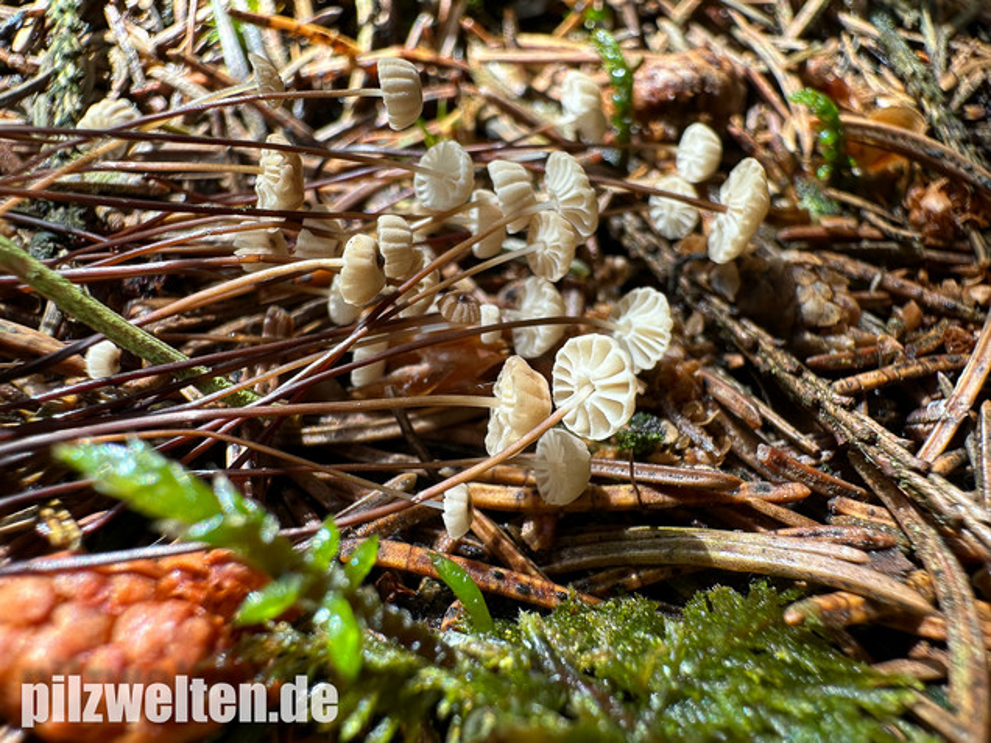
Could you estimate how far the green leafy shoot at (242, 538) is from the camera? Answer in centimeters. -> 4.3
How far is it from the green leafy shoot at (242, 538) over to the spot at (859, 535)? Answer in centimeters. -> 3.9
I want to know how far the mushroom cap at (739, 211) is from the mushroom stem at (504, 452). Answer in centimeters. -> 3.0
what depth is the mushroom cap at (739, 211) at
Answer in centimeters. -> 6.8
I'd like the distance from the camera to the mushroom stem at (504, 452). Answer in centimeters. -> 5.5
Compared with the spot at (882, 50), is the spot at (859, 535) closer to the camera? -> yes
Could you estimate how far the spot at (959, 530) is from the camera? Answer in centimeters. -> 5.2
